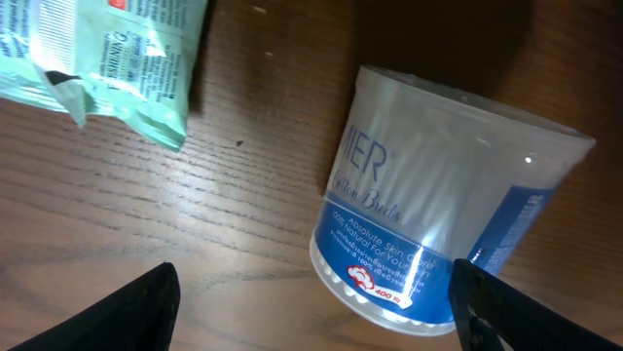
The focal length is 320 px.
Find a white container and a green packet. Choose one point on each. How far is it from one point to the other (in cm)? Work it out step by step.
White container: pixel (455, 162), depth ≈ 10.7 cm
Green packet: pixel (98, 55), depth ≈ 11.3 cm
Difference in the image plane ≈ 13.1 cm
Depth difference = 11.3 − 10.7 = 0.6 cm
Distance = √(difference in the image plane² + depth difference²) = √(13.1² + 0.6²) = 13.1 cm
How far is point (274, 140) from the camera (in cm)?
16.0
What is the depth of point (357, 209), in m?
0.123
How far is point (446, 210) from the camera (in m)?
0.113
